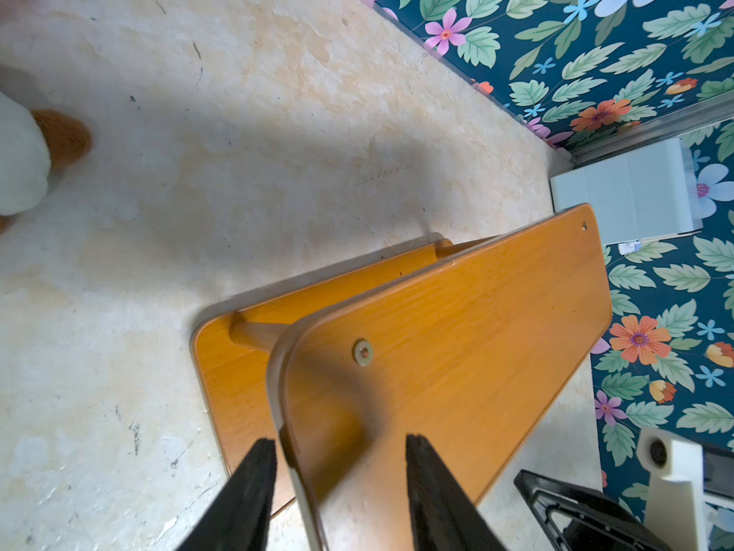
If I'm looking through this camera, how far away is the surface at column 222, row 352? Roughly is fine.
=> Approximately 20 cm.
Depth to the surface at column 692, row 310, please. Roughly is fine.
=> That's 60 cm.
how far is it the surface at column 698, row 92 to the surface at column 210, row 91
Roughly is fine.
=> Best guess: 79 cm.
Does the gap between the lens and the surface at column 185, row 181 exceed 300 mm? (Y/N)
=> N
